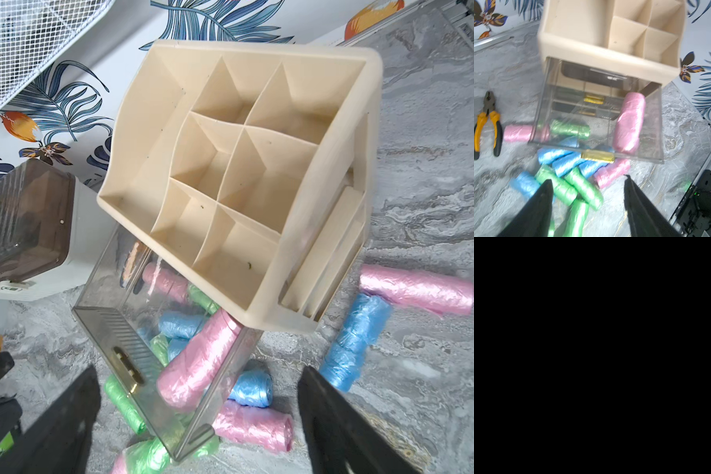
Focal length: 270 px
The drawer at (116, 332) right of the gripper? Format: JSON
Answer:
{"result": false}
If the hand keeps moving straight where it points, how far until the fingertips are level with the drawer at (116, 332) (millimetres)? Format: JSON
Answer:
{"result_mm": 161}
